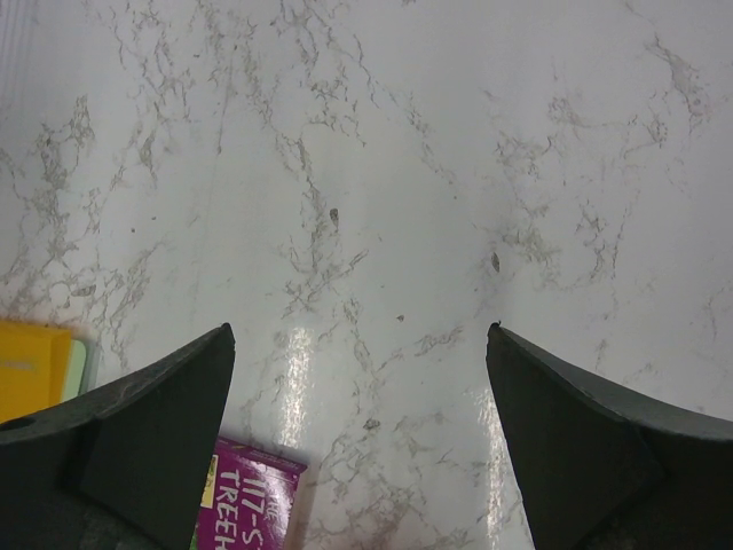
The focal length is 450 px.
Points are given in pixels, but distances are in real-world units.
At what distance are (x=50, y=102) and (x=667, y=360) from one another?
56.8 cm

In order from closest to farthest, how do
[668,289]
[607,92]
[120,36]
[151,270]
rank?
[668,289]
[607,92]
[151,270]
[120,36]

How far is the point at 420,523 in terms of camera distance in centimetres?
31.8

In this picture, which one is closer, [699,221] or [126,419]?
[126,419]

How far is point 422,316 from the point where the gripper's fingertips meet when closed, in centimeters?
18.9

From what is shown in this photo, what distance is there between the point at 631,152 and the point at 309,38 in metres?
0.269

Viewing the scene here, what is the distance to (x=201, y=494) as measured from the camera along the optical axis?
0.397 ft

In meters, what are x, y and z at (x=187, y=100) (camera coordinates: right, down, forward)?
(-0.158, -0.156, 0.396)

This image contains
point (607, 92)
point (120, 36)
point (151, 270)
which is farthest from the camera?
point (120, 36)

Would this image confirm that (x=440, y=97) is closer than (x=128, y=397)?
No

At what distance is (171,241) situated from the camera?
1.259ft

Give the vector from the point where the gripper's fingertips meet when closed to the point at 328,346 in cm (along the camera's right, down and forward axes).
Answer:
(-2.6, 3.4, 19.6)

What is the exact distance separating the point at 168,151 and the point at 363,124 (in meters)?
0.176

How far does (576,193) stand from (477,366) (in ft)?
0.469

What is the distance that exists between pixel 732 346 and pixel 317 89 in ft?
1.157

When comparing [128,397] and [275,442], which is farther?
[275,442]

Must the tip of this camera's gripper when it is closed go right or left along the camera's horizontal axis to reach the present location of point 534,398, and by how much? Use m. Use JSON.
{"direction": "right", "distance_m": 0.043}

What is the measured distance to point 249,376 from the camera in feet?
1.168

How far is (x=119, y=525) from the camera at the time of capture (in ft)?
0.265

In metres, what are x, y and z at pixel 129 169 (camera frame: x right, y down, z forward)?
(-0.211, -0.096, 0.401)

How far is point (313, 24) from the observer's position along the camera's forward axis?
0.378 m

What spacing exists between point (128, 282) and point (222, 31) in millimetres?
237

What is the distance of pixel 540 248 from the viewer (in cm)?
32.0

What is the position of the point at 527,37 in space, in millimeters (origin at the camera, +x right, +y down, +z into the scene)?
(124, -182, 339)

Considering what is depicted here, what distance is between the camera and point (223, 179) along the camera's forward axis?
0.379 metres

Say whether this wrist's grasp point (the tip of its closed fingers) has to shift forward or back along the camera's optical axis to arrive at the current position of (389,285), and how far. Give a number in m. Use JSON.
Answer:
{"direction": "forward", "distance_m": 0.191}

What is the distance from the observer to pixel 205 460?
123 millimetres
